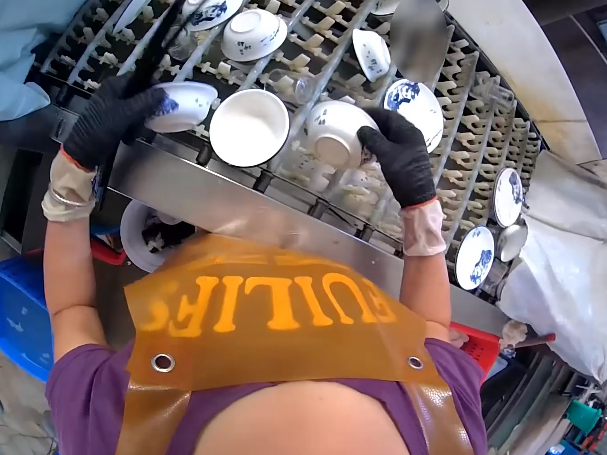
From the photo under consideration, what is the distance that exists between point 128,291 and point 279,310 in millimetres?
144

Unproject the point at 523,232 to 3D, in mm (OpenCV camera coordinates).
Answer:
(570, 8, 553)

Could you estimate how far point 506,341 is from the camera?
2.235 feet

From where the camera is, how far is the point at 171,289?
0.215 metres

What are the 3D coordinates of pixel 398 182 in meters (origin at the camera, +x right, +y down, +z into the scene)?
(0.112, -0.053, 0.309)

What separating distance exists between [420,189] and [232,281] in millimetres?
224

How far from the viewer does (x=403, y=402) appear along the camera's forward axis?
14.8cm

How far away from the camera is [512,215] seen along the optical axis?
1.941 ft

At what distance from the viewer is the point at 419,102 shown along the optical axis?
0.463 metres

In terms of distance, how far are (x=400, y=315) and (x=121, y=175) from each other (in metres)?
0.449

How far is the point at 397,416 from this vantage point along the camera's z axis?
0.455 ft

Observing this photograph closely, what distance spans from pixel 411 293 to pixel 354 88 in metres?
0.372

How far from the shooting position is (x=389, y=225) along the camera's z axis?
0.535m

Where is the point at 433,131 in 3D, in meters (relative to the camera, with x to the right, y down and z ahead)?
(0.256, -0.193, 0.482)

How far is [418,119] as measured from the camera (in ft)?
1.543

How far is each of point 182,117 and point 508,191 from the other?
0.737m

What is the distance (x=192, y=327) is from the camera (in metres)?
0.183
